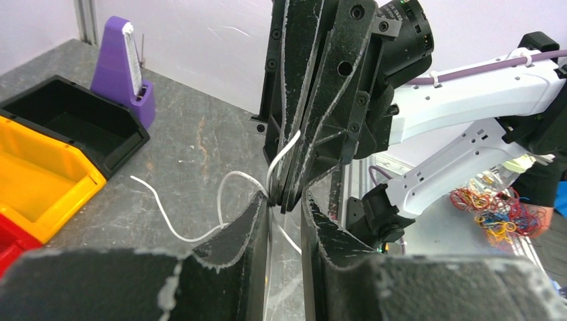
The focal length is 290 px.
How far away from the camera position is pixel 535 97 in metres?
0.31

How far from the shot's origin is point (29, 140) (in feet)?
1.39

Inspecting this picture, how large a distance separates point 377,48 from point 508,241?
0.86m

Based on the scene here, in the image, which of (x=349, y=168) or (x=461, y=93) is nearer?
(x=461, y=93)

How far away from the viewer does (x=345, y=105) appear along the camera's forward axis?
178 mm

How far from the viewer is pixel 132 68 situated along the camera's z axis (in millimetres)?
509

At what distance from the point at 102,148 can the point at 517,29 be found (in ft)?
2.72

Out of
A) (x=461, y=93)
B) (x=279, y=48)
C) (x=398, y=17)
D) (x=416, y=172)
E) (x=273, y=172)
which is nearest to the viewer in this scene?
(x=273, y=172)

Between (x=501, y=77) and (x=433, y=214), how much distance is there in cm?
51.6

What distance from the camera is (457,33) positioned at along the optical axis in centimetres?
58.4

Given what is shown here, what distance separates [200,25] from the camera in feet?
2.20

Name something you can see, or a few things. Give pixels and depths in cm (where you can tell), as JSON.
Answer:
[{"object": "white cable", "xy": [281, 156]}, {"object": "black bin", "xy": [73, 128], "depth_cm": 53.3}]

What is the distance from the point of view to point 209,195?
55.0cm

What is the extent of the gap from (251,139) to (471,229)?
0.62 m

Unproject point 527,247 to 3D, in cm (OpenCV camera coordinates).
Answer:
(66.9, 24.2, 79.7)

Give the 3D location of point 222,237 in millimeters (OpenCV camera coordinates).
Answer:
(-20, 24, 89)

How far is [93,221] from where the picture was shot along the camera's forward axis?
0.45 m

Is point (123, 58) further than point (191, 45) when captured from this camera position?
No
